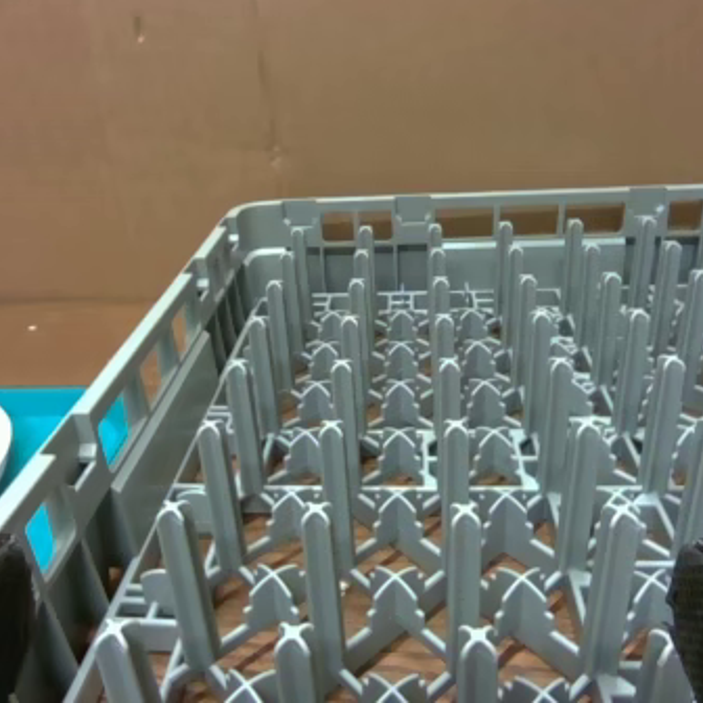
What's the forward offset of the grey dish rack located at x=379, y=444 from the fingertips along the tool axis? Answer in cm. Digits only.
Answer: 27.8
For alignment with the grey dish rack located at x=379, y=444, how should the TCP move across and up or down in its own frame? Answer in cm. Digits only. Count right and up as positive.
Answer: (1.5, -17.0)
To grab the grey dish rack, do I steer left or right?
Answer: right
